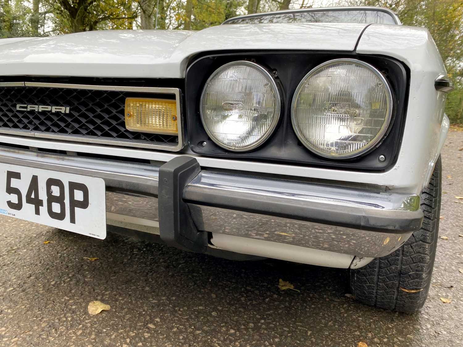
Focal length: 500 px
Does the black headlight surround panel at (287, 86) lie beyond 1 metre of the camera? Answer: No
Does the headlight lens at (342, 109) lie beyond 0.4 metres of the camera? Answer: Yes
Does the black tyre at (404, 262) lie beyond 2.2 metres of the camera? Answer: No
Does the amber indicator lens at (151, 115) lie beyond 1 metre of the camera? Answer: No
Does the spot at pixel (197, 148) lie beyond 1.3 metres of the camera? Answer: No
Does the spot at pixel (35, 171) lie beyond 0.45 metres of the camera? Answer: Yes
